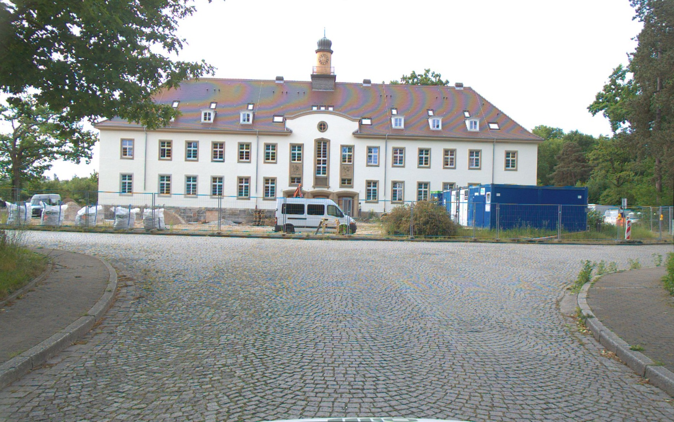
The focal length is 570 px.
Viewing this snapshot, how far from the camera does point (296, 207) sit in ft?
120

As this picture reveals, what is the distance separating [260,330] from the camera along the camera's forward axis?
7124 mm

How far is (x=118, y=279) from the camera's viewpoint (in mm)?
11704

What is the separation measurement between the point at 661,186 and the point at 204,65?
5385cm

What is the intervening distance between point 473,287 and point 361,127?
55.1 metres

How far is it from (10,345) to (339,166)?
5952cm

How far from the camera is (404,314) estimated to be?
8.31 m

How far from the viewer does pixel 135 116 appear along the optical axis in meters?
12.8

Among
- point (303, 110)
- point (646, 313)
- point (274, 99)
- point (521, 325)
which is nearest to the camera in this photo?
point (521, 325)

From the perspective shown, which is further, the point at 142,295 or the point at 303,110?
the point at 303,110

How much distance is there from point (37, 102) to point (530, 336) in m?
10.8

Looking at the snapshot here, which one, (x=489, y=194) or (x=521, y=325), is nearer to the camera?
(x=521, y=325)

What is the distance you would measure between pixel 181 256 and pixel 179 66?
699cm

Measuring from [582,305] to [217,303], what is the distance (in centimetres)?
603

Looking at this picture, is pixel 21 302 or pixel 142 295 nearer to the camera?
pixel 21 302

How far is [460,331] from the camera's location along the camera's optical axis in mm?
7267

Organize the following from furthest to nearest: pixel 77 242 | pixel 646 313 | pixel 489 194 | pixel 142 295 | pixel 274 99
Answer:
pixel 274 99 > pixel 489 194 > pixel 77 242 > pixel 142 295 > pixel 646 313

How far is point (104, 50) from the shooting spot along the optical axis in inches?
407

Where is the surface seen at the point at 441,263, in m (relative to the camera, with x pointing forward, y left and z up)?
(16.62, -2.90, -1.55)

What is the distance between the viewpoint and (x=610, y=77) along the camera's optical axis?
70.8 meters

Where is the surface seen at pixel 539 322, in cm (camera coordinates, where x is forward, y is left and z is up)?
(828, -287, -159)

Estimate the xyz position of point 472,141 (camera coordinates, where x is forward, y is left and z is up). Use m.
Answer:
(65.70, -15.05, 7.24)

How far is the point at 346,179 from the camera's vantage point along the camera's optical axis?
214 ft
